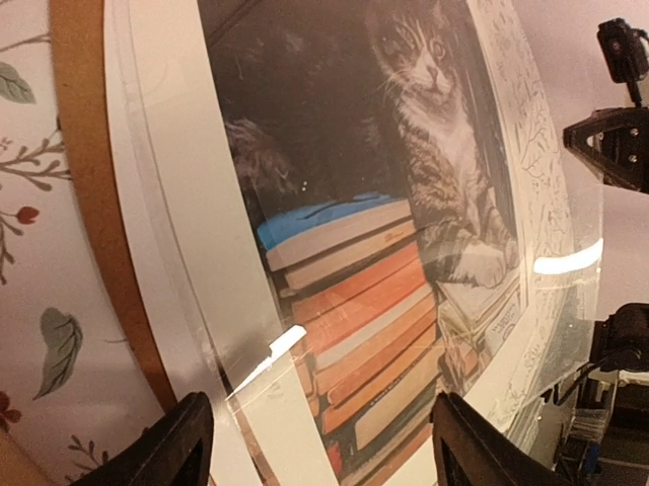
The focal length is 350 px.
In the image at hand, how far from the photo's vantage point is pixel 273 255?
0.12 meters

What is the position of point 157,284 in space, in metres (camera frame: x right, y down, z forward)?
(-0.048, 0.013, 0.094)

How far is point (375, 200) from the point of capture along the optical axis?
15.0 cm

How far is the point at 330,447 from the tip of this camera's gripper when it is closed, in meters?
0.06

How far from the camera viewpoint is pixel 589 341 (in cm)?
35.3

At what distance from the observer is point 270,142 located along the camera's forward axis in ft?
0.39

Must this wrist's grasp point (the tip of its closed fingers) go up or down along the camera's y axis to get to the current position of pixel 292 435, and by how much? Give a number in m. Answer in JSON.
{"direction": "down", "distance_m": 0.027}

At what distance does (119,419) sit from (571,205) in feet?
2.01

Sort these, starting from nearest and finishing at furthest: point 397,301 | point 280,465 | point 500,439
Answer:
point 500,439 < point 280,465 < point 397,301

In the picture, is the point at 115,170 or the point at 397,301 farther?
the point at 397,301

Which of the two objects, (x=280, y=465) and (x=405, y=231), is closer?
(x=280, y=465)

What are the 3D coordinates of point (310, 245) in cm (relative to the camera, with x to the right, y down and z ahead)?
(-0.4, 0.3, 12.8)

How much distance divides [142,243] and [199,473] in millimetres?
68

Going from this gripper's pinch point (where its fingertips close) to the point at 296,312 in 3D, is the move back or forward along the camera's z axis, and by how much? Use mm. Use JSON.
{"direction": "forward", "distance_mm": 30}

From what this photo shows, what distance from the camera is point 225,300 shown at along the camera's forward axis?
0.353 feet

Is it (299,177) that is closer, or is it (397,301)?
(299,177)

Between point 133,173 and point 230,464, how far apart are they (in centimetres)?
10.5

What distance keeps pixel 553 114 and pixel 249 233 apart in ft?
1.70

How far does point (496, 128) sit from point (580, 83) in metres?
0.30

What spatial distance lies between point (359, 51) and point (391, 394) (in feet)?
0.55

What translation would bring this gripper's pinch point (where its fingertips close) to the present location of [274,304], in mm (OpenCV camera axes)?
(-17, -29, 25)

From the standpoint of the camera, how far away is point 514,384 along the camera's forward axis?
0.28 metres

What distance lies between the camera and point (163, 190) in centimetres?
9.5

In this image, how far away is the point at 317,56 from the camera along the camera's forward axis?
13.1 cm

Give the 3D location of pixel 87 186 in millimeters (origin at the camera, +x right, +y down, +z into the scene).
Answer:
(-65, -14, 81)

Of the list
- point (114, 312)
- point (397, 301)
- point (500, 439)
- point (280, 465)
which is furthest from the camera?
point (397, 301)

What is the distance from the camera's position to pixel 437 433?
8.8 centimetres
